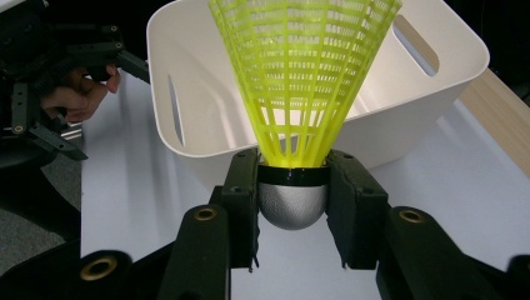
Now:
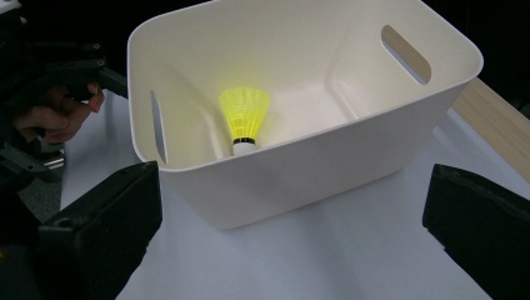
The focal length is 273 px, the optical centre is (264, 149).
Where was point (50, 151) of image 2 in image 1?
[61, 125]
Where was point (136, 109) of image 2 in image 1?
[158, 94]
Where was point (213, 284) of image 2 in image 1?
hidden
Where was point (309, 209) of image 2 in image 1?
hidden
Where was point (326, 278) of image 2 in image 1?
[328, 253]
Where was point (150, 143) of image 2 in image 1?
[170, 126]
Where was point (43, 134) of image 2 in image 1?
[64, 113]
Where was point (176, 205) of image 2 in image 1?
[190, 183]
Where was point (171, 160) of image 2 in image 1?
[188, 142]
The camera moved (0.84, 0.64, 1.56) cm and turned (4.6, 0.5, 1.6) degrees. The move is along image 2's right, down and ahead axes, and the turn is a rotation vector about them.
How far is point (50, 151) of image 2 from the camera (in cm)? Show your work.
Match in image 1: (61, 125)
Lens distortion: small
Corrected for the turn = (61, 125) rotated by (-4.6, -0.5, -1.6) degrees = (58, 153)
Disparity in x = 58 - 50 = 8 px, too small to triangulate
Estimated depth ~ 116.6 cm
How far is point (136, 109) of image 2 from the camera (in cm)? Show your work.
Match in image 1: (158, 94)
Lens distortion: small
Corrected for the turn = (158, 94) rotated by (-4.6, -0.5, -1.6) degrees = (155, 119)
Disparity in x = 155 - 136 = 19 px
Pixels from centre = 155 - 264 = -109 px
Depth = (focal length * move right - pixels from centre * move ahead) / disparity = (273 * 0.84 - (-109) * 1.56) / 19 = (229.32 - (-170.04)) / 19 = 399.36 / 19 = 21.0 cm
